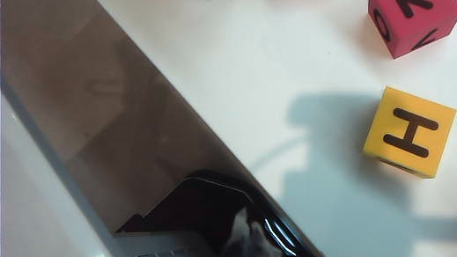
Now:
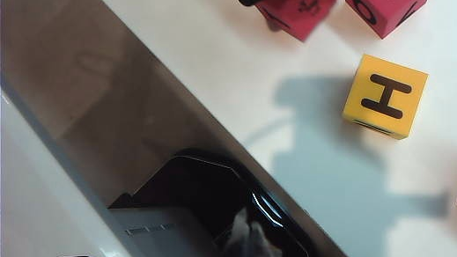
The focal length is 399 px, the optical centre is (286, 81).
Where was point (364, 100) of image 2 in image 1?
[386, 136]
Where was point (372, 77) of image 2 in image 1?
[395, 111]
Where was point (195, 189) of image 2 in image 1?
[206, 213]
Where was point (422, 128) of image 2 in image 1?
[448, 166]
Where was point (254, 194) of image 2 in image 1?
[266, 220]
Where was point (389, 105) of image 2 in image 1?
[414, 142]
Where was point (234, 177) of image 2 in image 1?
[247, 201]
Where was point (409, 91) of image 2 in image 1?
[435, 127]
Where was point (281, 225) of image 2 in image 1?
[294, 254]
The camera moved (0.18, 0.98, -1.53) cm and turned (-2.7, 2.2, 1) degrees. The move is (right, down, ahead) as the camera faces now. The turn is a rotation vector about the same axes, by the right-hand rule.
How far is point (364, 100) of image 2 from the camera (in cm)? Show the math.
Same point in image 1: (386, 136)
Lens distortion: small
Corrected for the turn = (386, 136) rotated by (2.7, -2.2, -1) degrees = (370, 115)
Shift in y = 115 − 100 = 15 px
Pixels from centre = 115 − 81 = 34 px
Depth = (focal length × move down − pixels from centre × move ahead) ÷ shift = (399 × 0.98 − 34 × (-1.53)) ÷ 15 = (391.02 − (-52.02)) ÷ 15 = 443.04 ÷ 15 = 29.5 cm
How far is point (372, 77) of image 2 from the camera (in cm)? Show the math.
Same point in image 1: (395, 111)
Lens distortion: small
Corrected for the turn = (395, 111) rotated by (2.7, -2.2, -1) degrees = (379, 90)
Shift in y = 90 − 77 = 13 px
Pixels from centre = 90 − 81 = 9 px
Depth = (focal length × move down − pixels from centre × move ahead) ÷ shift = (399 × 0.98 − 9 × (-1.53)) ÷ 13 = (391.02 − (-13.77)) ÷ 13 = 404.79 ÷ 13 = 31.1 cm
